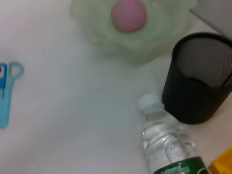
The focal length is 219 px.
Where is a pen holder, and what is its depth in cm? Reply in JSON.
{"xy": [199, 79], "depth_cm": 33.4}
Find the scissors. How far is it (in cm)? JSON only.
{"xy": [5, 91], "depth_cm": 35.3}
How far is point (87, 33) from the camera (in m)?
0.39
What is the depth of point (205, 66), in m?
0.31
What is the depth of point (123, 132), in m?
0.32
